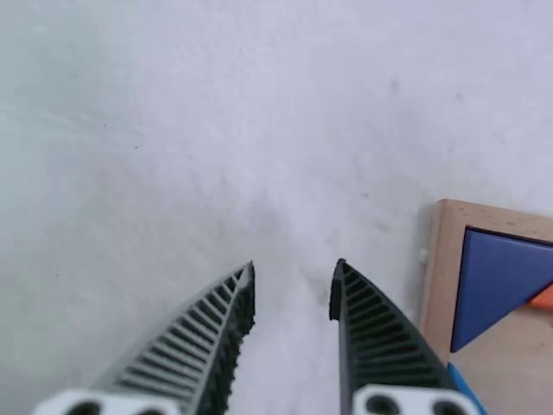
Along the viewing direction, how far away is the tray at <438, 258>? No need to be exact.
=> 148mm.
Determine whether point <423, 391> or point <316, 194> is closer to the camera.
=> Point <423, 391>.
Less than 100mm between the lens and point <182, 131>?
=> No.
